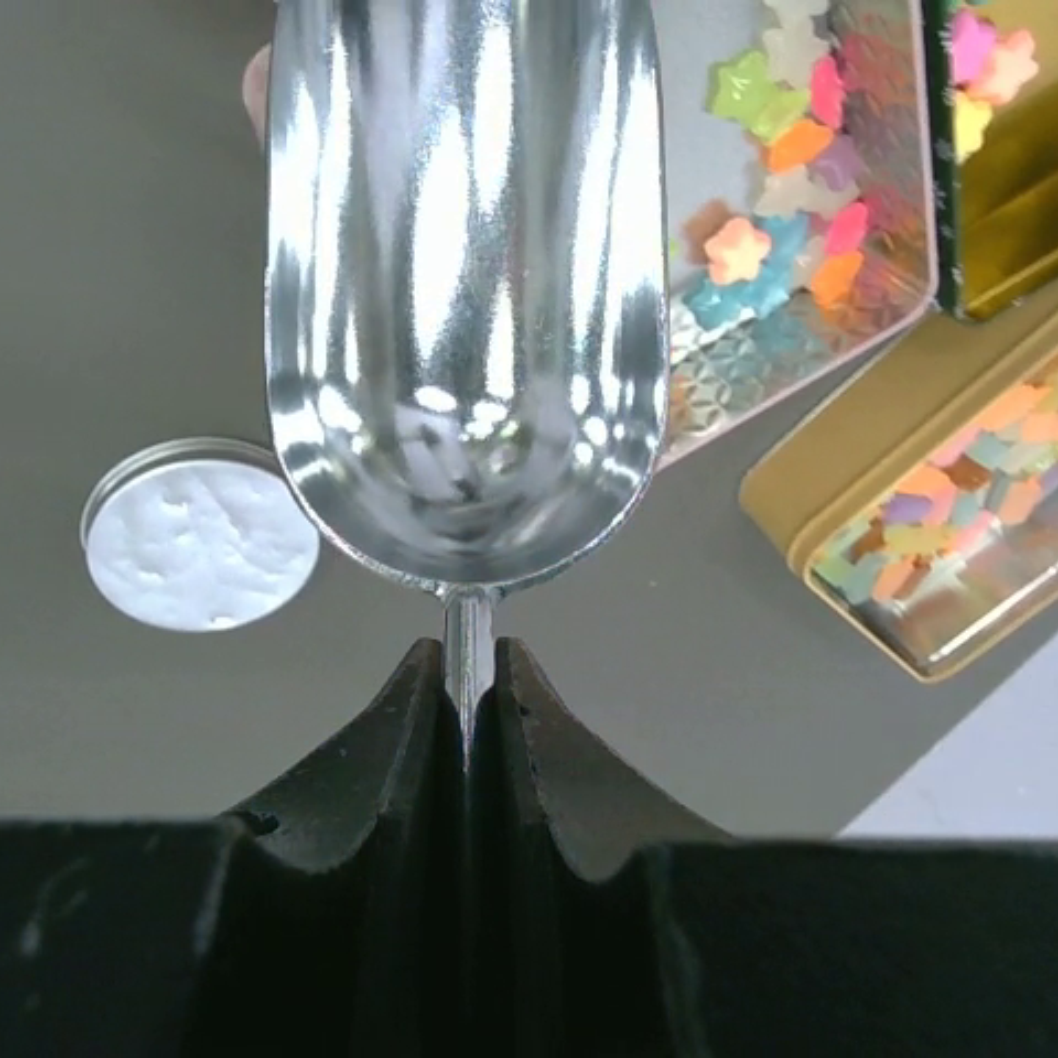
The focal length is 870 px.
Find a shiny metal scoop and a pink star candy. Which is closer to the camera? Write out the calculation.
Shiny metal scoop: pixel (472, 362), depth: about 11.7 cm
Pink star candy: pixel (1010, 67), depth: about 28.9 cm
Depths: 11.7 < 28.9
Answer: shiny metal scoop
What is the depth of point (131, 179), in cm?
24.6
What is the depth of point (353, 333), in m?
0.116
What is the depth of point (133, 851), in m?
0.033
